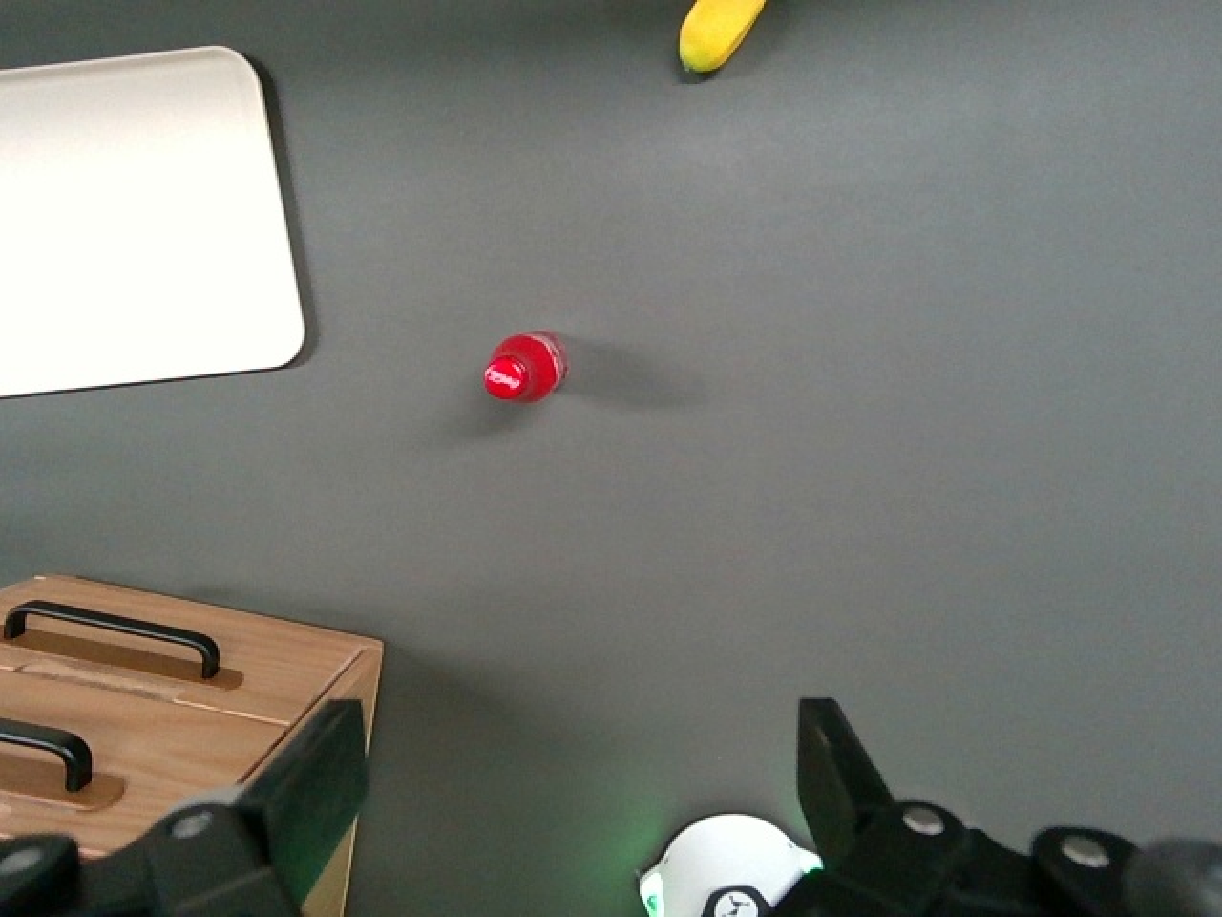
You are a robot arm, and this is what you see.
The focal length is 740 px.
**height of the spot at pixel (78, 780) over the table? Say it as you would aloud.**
Twenty-six centimetres

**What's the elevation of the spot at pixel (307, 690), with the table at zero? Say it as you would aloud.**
Twelve centimetres

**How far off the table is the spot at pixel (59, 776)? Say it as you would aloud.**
Twenty-five centimetres

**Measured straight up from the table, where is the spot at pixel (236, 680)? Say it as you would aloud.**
Thirteen centimetres

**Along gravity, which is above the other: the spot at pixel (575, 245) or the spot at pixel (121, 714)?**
The spot at pixel (121, 714)

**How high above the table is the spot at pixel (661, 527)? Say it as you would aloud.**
Zero centimetres

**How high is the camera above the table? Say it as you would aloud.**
Sixty-five centimetres

